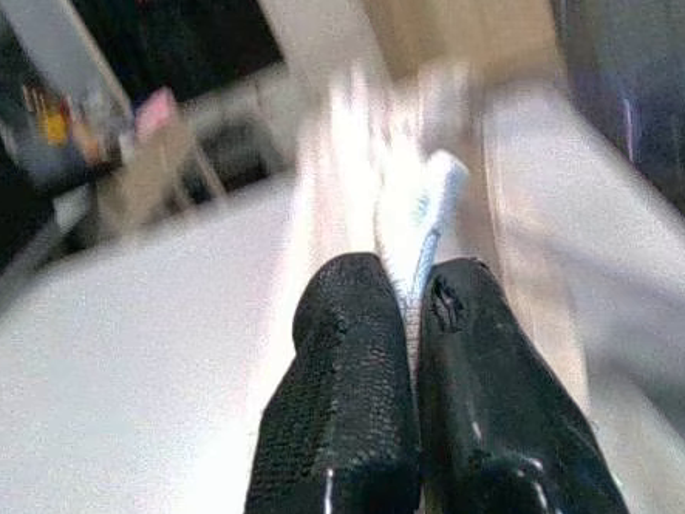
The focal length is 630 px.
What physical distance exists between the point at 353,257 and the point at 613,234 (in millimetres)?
412

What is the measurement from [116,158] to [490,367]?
3.764ft

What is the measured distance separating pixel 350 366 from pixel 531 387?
0.018m

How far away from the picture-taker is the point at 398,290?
0.289 feet

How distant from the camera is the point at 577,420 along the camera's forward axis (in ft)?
0.208

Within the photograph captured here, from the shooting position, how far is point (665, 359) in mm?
339

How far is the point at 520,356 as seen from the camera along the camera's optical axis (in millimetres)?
68

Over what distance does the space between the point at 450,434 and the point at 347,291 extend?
2.2 cm

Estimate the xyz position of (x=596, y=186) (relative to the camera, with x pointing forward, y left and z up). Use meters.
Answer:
(0.508, -0.206, 0.057)

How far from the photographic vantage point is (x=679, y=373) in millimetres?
328

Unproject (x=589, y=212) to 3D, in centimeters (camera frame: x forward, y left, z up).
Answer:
(48.1, -19.0, 3.4)

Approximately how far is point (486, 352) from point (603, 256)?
1.317 ft

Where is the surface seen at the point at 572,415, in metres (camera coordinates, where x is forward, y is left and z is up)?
(0.064, -0.023, -0.016)

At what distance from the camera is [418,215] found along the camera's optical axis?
0.099m

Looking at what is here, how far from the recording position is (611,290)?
40.3cm

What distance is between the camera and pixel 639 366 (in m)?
0.342

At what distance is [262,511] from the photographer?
58 mm
